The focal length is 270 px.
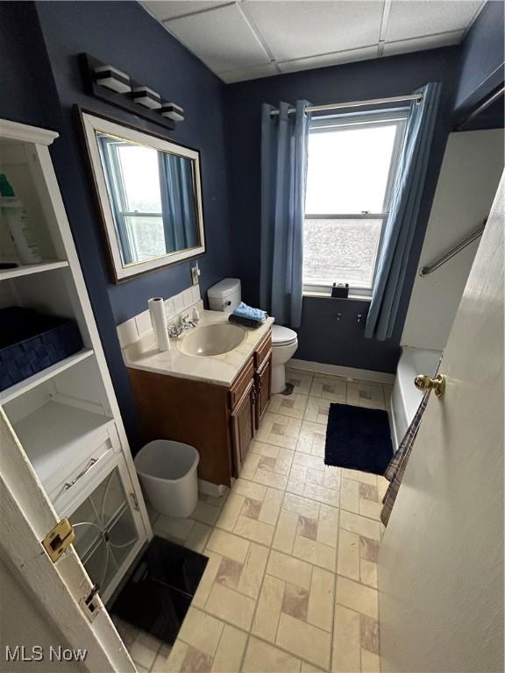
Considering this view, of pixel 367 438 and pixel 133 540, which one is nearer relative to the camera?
pixel 133 540

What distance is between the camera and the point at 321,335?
2516mm

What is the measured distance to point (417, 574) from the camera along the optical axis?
0.73 m

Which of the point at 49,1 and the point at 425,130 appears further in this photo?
the point at 425,130

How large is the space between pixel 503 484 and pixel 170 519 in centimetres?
152

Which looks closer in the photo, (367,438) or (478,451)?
(478,451)

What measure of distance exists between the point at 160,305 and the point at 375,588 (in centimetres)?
161

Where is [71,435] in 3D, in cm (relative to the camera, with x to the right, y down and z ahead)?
(-66, 36, 99)

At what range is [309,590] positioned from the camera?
1181 mm

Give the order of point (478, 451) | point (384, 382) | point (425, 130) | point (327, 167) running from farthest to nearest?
1. point (384, 382)
2. point (327, 167)
3. point (425, 130)
4. point (478, 451)

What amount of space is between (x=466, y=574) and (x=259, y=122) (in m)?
2.52

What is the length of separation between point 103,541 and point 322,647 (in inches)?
37.7

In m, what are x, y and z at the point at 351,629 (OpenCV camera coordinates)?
(0.39, 1.16, 1.07)

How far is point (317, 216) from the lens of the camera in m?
2.20

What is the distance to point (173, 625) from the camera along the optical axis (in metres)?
1.08

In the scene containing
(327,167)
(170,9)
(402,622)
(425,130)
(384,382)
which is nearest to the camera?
(402,622)

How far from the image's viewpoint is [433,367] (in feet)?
7.00

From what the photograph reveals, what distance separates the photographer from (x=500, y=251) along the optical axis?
1.77 feet

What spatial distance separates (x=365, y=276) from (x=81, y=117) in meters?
2.08

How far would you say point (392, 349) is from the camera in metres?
2.36

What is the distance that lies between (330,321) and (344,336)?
200 millimetres

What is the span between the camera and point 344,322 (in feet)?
7.89

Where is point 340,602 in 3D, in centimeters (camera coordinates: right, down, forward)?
(37, 112, 114)
